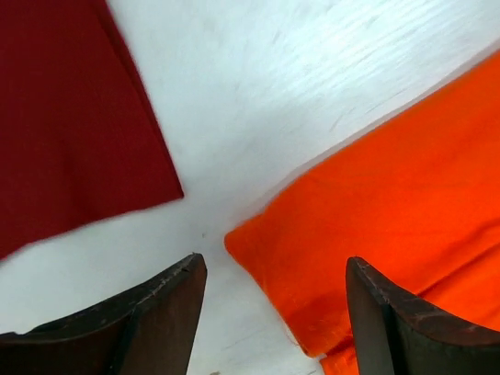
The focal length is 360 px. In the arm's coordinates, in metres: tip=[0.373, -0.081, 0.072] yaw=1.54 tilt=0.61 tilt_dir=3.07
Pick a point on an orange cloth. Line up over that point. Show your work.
Orange cloth: at (460, 198)
Going straight down, the gripper lands at: (276, 224)
Offset right in the image ≈ 0.106 m
Offset up in the image ≈ 0.014 m
Image right, in the arm's axes = (cos(yaw), sin(yaw)) = (cos(1.54), sin(1.54)) = (0.031, 1.000)
Image up, in the arm's axes = (-sin(yaw), cos(yaw)) = (-1.000, 0.031)
Move = offset right * image right + offset up * image up = 0.106 * (0.031, 1.000) + 0.014 * (-1.000, 0.031) = (-0.011, 0.106) m
Goal = tip + move = (0.373, -0.081) + (-0.011, 0.106) = (0.362, 0.025) m
Distance to move = sqrt((-0.011)^2 + 0.106^2) = 0.107 m
Lined up to begin with (within 0.02 m)? 0.107 >= 0.02, so no
